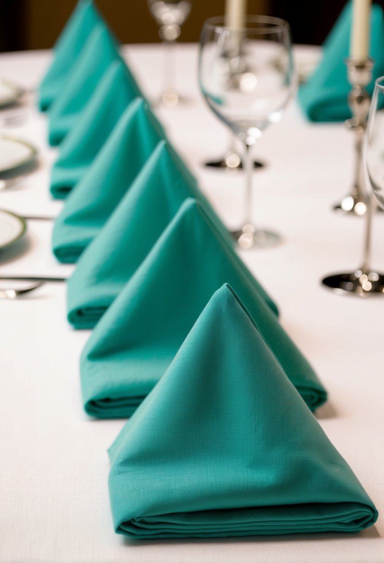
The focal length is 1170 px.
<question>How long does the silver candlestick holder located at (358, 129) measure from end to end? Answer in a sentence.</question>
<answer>It comes to about 14.9 cm.</answer>
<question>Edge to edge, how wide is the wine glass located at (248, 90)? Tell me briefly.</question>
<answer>Around 8.6 cm across.</answer>
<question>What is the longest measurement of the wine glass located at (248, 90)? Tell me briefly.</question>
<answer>Somewhere around 21.2 cm.</answer>
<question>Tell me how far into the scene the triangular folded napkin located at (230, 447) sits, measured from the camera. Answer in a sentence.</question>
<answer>That's 73.3 cm.</answer>
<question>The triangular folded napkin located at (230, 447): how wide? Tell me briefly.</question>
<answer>15.4 cm wide.</answer>
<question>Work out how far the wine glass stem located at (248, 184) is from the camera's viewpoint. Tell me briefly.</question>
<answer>Somewhere near 110.1 cm.</answer>
